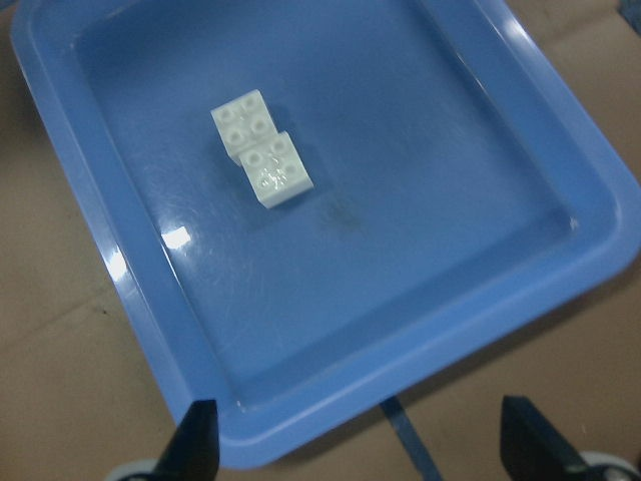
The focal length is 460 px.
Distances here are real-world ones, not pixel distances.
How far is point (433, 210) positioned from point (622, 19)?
16.2 cm

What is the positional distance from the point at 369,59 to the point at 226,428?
0.758 feet

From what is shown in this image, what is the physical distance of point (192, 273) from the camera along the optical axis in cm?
28.4

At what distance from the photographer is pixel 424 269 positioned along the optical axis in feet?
0.87

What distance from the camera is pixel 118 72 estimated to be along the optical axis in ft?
1.04

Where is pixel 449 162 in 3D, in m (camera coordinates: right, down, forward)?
(0.072, -0.044, 0.273)

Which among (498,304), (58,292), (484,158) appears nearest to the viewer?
(498,304)

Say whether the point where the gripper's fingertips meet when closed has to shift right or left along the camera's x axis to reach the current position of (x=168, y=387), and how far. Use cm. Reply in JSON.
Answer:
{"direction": "left", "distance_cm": 9.3}

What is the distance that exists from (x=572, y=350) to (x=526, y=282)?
5.0 cm

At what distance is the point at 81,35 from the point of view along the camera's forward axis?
0.33 metres

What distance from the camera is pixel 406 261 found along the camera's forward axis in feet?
0.87

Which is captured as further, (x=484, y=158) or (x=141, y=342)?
(x=484, y=158)

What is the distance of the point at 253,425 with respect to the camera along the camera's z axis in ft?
0.80

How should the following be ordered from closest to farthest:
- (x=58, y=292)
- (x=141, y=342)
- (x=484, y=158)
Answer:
(x=141, y=342), (x=484, y=158), (x=58, y=292)

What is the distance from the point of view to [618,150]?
26.2 cm

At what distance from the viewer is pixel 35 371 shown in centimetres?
28.8

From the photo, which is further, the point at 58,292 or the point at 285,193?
the point at 58,292

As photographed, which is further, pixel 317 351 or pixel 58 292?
pixel 58 292

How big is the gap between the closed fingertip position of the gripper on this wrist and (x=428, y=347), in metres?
0.08

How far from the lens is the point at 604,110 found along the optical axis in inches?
10.51

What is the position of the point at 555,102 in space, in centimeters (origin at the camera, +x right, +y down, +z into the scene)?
(11.6, -6.8, 23.4)

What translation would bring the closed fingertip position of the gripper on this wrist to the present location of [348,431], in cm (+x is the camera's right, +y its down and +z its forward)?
(0.1, 4.7, 9.6)

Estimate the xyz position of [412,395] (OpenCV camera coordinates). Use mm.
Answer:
(47, 87, 254)

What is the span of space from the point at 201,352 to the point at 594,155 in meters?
0.23

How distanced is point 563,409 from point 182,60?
31.2 centimetres

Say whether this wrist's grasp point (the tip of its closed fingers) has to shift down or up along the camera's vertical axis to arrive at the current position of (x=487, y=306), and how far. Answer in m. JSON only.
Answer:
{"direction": "up", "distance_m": 0.026}

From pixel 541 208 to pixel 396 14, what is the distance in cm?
15.1
